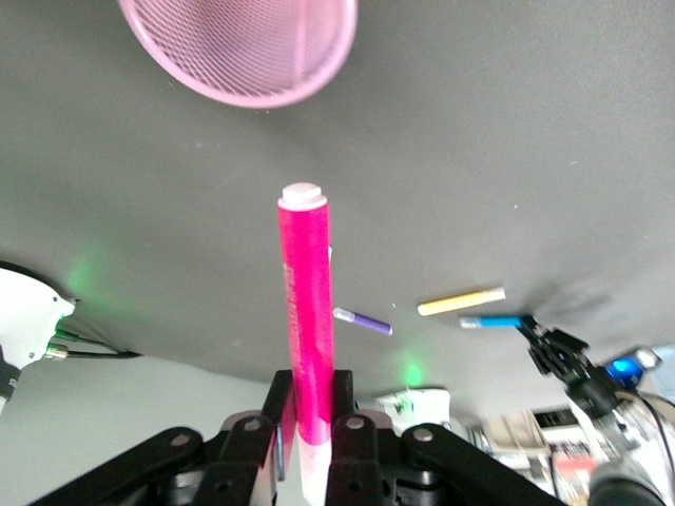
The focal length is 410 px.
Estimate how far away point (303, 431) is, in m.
0.154
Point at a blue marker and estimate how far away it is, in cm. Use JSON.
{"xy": [467, 322], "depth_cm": 70.8}
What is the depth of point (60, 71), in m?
0.279
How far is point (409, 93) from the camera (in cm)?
30.2
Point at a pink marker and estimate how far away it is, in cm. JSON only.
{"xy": [303, 206], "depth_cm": 12.1}
